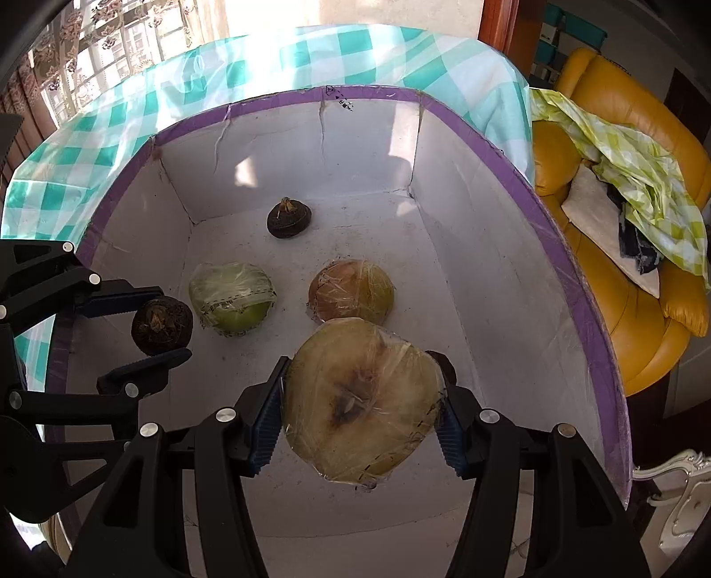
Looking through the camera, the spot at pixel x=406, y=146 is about 8.9 inches away.
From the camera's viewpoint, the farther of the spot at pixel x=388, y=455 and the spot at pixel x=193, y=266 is the spot at pixel x=193, y=266.
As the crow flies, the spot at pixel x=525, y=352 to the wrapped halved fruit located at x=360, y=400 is 3.8 inches.
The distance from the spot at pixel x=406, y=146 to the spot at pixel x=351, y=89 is 3.0 inches.
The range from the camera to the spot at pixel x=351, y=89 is 7.1 inches.
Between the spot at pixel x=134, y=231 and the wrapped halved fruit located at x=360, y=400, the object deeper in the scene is the spot at pixel x=134, y=231.
